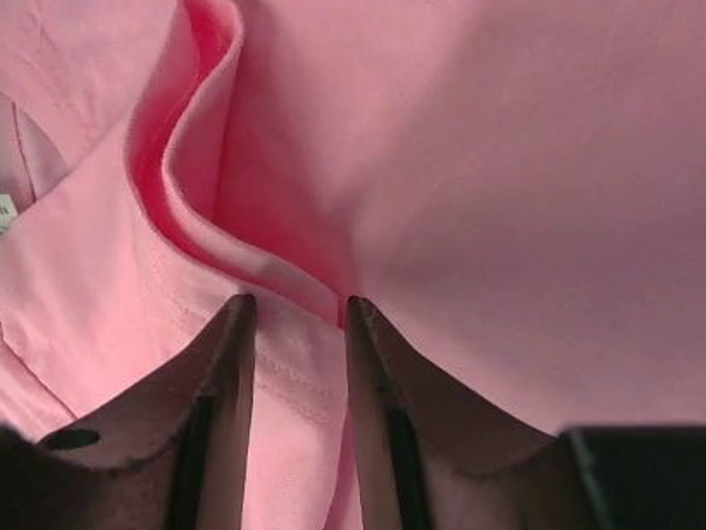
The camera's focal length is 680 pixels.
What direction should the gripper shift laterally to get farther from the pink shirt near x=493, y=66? left
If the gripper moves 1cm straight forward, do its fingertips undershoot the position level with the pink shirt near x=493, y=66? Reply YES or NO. YES
